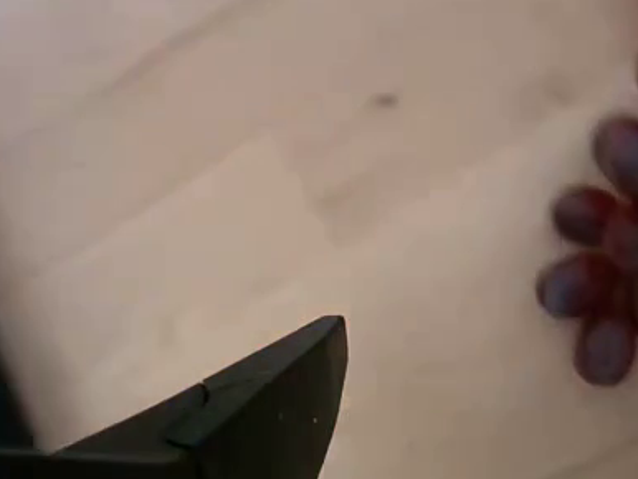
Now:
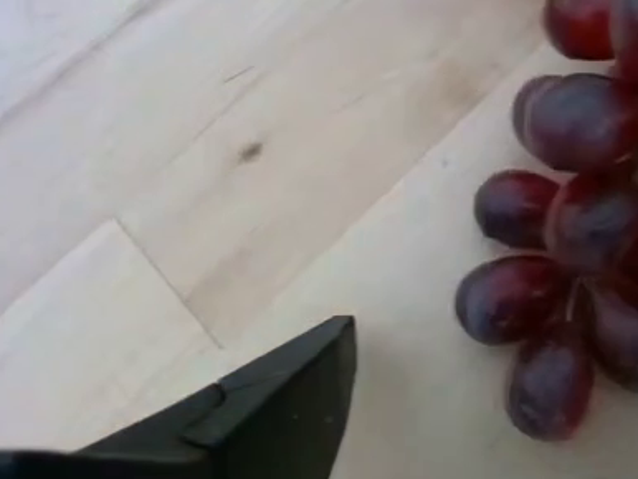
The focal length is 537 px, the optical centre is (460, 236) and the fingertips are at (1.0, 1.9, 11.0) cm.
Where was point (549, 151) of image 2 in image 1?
[618, 179]
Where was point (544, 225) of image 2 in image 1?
[605, 231]
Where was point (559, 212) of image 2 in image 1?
[617, 225]
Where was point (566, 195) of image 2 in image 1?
[623, 212]
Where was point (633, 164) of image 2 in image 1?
out of view
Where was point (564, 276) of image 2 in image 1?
[618, 271]
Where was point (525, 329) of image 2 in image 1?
[588, 308]
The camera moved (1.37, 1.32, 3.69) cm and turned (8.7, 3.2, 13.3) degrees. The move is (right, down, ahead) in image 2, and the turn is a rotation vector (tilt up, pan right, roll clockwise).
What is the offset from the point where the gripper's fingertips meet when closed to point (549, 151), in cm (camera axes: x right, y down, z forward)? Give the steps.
Same point in image 1: (618, 179)
Lens distortion: small
With the camera's turn undone = (618, 179) rotated by (-8.7, -3.2, -13.3) degrees = (577, 230)
Parallax in y = 230 - 151 = 79 px
Pixels from centre = 230 - 236 = -6 px
Depth = (focal length · move down - pixels from centre · move ahead) / parallax = (537 · 1.32 - (-6) · 3.69) / 79 = (708.84 - (-22.14)) / 79 = 730.98 / 79 = 9.3 cm
Right of the camera = (x - centre x) · depth / focal length = (549 - 460) · 9.3 / 537 = 1.5 cm
Down from the camera = (y - centre y) · depth / focal length = (151 - 236) · 9.3 / 537 = -1.5 cm
From the fingertips = (right, down, depth) - fingertips = (1.5, -1.5, 9.3) - (1.0, 1.9, 11.0) = (0.5, -3.4, -1.7) cm
Between the fingers? no
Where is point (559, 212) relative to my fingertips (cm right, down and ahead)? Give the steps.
Same point in image 1: (617, 225)
Lens distortion: small
With the camera's turn undone = (617, 225) rotated by (-8.7, -3.2, -13.3) degrees = (588, 274)
Parallax in y = 274 - 212 = 62 px
Pixels from centre = 274 - 236 = 38 px
Depth = (focal length · move down - pixels from centre · move ahead) / parallax = (537 · 1.32 - 38 · 3.69) / 62 = (708.84 - 140.22) / 62 = 568.62 / 62 = 9.2 cm
Right of the camera = (x - centre x) · depth / focal length = (559 - 460) · 9.2 / 537 = 1.7 cm
Down from the camera = (y - centre y) · depth / focal length = (212 - 236) · 9.2 / 537 = -0.4 cm
From the fingertips = (right, down, depth) - fingertips = (1.7, -0.4, 9.2) - (1.0, 1.9, 11.0) = (0.7, -2.3, -1.8) cm
Between the fingers? no
